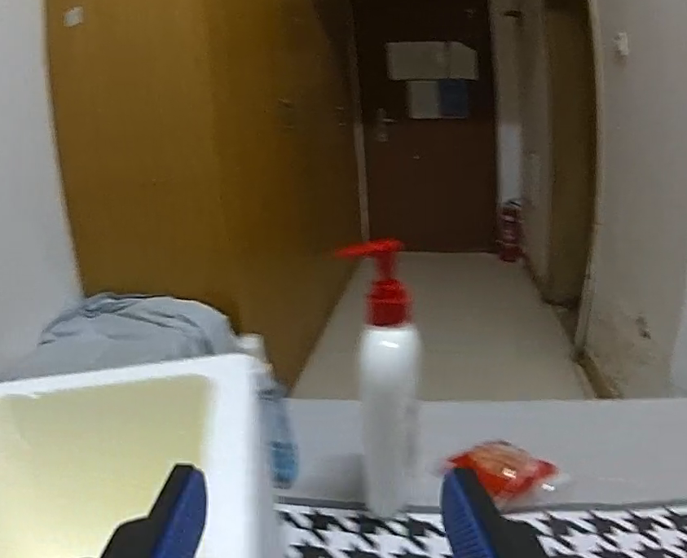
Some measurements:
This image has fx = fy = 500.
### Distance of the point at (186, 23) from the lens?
1.22 metres.

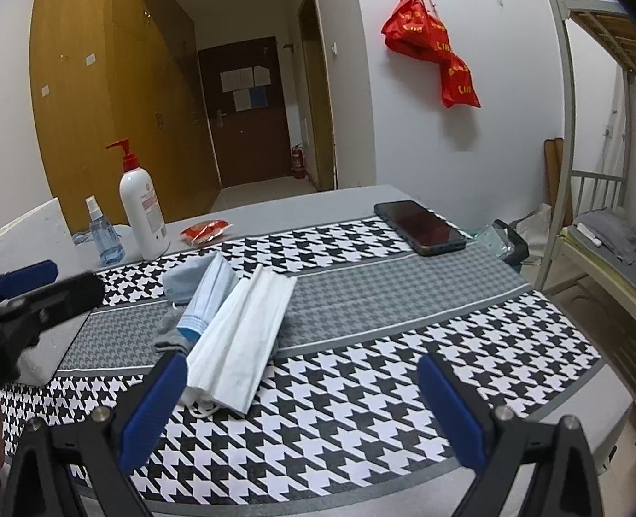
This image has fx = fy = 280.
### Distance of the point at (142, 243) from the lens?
0.38 metres.

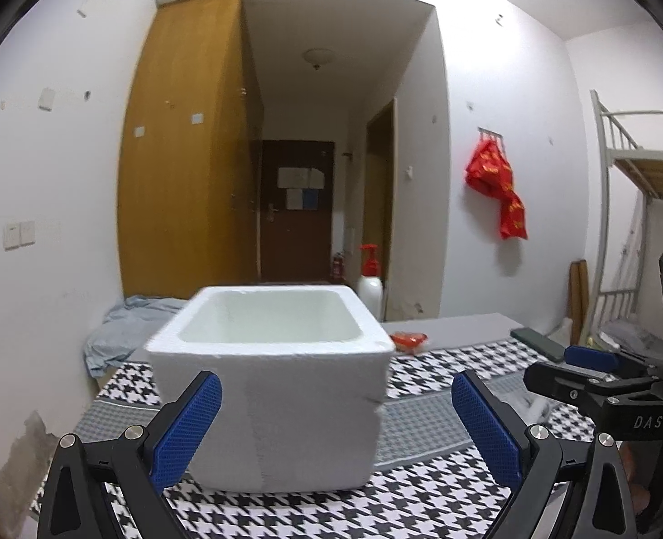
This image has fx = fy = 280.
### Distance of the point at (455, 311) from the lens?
1.53 metres.

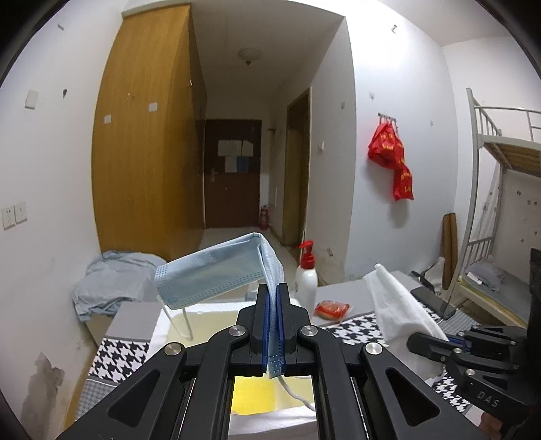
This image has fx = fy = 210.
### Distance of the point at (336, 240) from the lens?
1.64 metres.

